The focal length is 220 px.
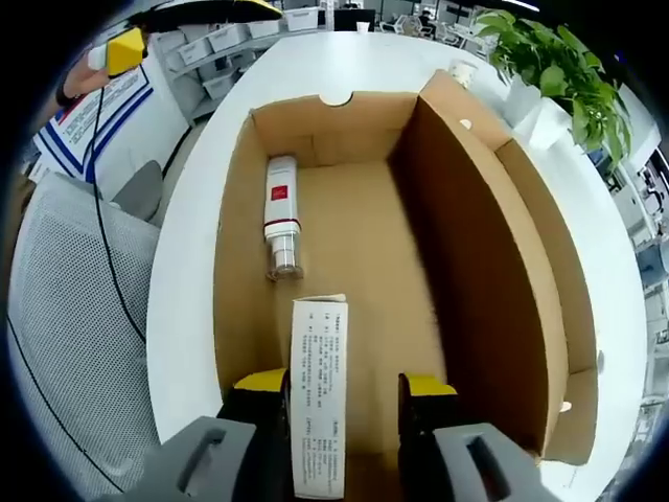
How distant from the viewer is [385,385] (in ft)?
0.484

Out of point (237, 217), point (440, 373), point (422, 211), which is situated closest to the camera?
point (237, 217)

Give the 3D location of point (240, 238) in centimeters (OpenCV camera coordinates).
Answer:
(-6.2, -1.9, 12.1)

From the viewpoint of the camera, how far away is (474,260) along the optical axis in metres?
0.132

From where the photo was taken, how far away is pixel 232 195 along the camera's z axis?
0.113m

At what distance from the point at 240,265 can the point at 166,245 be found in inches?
6.51

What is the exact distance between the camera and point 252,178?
14.6 centimetres

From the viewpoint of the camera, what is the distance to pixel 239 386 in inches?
3.11

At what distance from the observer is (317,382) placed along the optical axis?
0.088m

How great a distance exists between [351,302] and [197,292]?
0.477 feet

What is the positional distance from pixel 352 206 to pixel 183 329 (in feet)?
0.657

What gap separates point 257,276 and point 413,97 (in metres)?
0.202

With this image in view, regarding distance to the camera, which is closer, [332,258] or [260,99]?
[332,258]

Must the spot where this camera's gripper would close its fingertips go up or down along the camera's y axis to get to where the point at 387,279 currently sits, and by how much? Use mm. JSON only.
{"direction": "up", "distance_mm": 48}

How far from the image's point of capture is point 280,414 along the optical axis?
0.069 metres

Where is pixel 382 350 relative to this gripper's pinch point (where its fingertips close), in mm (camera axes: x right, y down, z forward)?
(17, 5, 29)

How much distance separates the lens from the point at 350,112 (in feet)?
0.525

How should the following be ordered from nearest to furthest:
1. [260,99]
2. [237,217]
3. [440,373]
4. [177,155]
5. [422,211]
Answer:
[237,217]
[440,373]
[422,211]
[260,99]
[177,155]

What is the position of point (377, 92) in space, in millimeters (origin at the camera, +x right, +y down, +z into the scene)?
(29, -155, 145)

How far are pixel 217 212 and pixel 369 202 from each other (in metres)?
0.161

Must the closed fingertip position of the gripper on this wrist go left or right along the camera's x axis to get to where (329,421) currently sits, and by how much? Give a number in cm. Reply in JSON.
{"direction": "left", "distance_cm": 1.8}

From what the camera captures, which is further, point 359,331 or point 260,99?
point 260,99

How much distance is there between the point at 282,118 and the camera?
0.512 ft

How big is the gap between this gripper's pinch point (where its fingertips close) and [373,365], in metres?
0.032

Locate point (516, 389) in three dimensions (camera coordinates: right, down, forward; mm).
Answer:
(102, 70, 86)

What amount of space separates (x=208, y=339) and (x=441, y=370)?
0.647ft

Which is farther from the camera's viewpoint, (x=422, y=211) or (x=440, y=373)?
(x=422, y=211)
